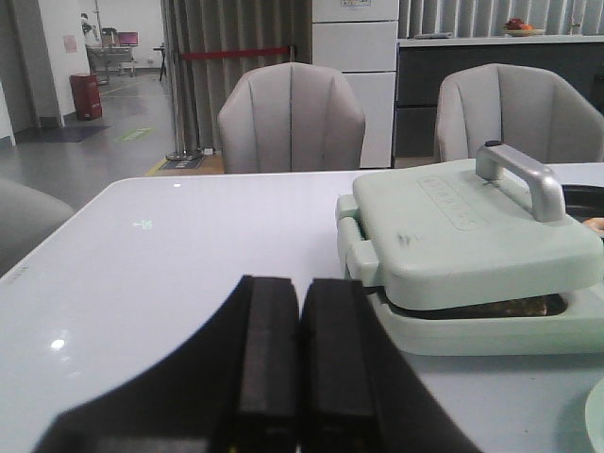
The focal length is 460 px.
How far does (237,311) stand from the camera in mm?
97

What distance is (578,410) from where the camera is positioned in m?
0.340

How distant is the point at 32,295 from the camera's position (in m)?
0.518

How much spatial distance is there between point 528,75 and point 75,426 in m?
1.535

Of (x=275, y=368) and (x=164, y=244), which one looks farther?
(x=164, y=244)

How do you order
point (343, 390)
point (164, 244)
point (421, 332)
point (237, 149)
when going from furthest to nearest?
point (237, 149), point (164, 244), point (421, 332), point (343, 390)

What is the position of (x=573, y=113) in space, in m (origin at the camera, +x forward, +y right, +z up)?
(1.307, 0.757, 0.257)

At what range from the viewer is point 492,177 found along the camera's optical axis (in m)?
0.472

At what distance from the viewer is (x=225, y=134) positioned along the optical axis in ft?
5.044

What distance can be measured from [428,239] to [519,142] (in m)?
1.152

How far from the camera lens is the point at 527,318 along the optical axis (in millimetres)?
350

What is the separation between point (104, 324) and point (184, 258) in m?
0.150

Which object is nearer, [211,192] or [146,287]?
[146,287]

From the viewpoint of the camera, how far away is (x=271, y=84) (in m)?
1.599

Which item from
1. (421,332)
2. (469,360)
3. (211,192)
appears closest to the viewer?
(421,332)

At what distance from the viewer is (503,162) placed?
430 mm

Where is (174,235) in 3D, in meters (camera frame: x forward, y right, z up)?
(0.666, -0.185, -0.043)

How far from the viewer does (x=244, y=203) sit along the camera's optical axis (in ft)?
2.573

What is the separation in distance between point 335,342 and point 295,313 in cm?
1.4

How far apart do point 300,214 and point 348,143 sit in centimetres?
85.2

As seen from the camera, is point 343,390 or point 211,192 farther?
point 211,192

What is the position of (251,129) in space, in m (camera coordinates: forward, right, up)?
(1.594, -0.176, 0.261)
